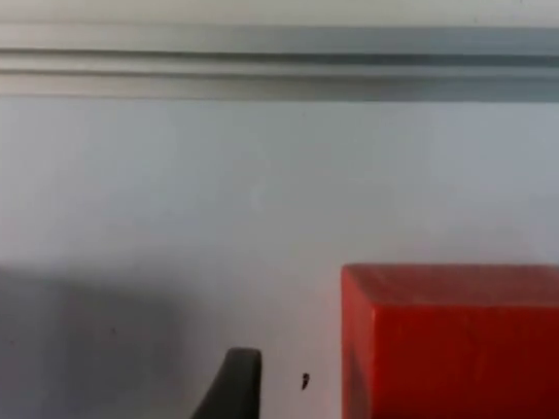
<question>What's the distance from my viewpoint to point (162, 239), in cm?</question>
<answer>15.6 centimetres</answer>
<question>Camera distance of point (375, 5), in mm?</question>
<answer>156 millimetres</answer>
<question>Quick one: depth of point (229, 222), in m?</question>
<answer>0.156 metres</answer>
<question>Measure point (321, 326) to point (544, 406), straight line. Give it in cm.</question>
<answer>6.3 centimetres</answer>
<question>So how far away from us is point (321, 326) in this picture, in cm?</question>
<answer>15.6 centimetres</answer>
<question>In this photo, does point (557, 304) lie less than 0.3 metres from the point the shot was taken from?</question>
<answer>Yes</answer>
